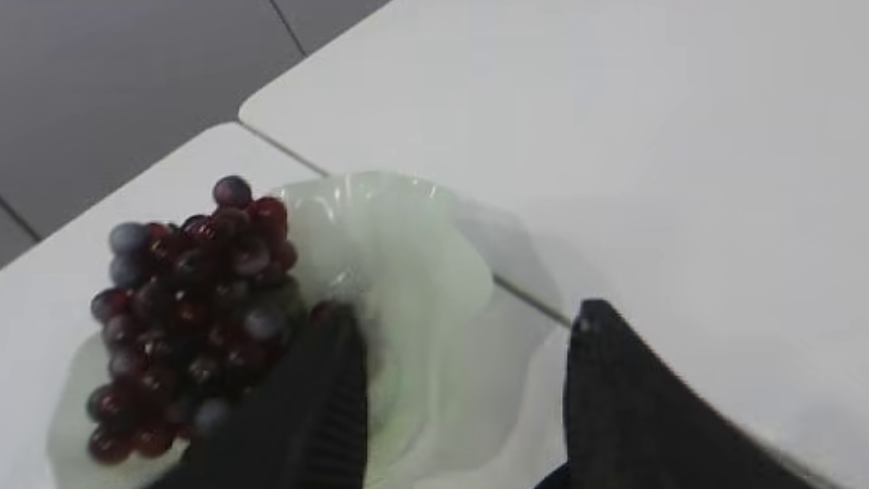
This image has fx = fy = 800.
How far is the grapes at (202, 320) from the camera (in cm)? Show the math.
Actual span ~ 9.2 cm
Edges: (95, 320), (297, 320)
Span in the image = 297 - 95 = 202 px
Distance = focal length * actual span / span in the image = 800 * 9.2 / 202 = 36.4 cm
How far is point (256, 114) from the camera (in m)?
0.696
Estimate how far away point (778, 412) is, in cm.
30.4
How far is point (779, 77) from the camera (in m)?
0.460
